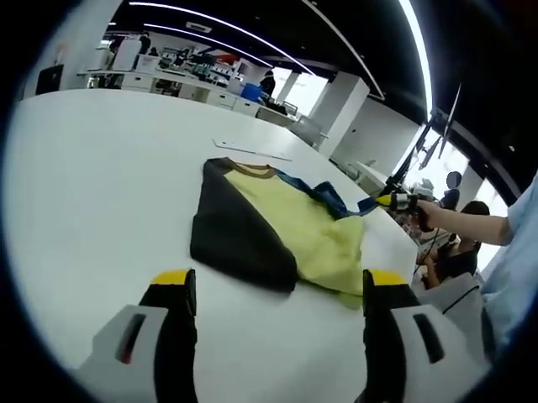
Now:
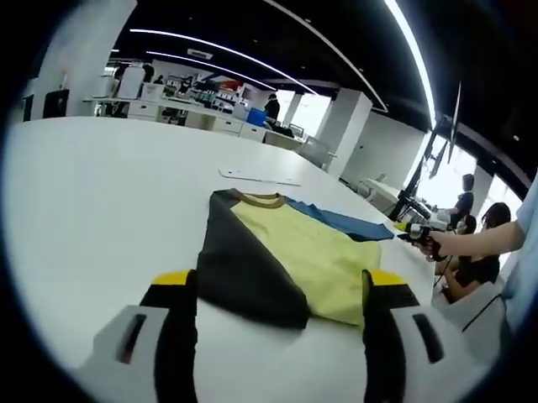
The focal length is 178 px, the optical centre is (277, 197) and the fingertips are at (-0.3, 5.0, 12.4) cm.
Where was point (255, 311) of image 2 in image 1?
[247, 271]
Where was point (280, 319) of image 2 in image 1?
[270, 280]
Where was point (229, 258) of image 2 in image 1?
[223, 220]
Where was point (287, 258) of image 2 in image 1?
[278, 224]
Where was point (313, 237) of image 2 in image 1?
[302, 207]
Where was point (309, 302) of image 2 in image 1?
[298, 267]
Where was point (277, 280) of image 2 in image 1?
[269, 242]
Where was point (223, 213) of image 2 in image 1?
[216, 179]
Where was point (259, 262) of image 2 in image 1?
[251, 225]
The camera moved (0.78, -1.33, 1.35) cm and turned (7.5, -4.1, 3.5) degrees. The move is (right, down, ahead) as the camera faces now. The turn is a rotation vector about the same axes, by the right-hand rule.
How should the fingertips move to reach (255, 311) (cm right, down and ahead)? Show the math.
In image 1: (247, 271)
Lens distortion: too large to triangulate
Estimated depth ~ 15.6 cm
Right of the camera ~ -2.2 cm
Down from the camera ~ 11.9 cm
From the fingertips = (right, down, depth) - fingertips = (-2.2, 11.9, 15.6) - (-0.3, 5.0, 12.4) = (-1.9, 6.9, 3.2) cm
Between the fingers? no
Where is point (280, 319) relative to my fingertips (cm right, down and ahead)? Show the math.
In image 1: (270, 280)
Lens distortion: too large to triangulate
Estimated depth ~ 15.6 cm
Right of the camera ~ 0.3 cm
Down from the camera ~ 13.0 cm
From the fingertips = (right, down, depth) - fingertips = (0.3, 13.0, 15.6) - (-0.3, 5.0, 12.4) = (0.6, 8.0, 3.2) cm
Between the fingers? no
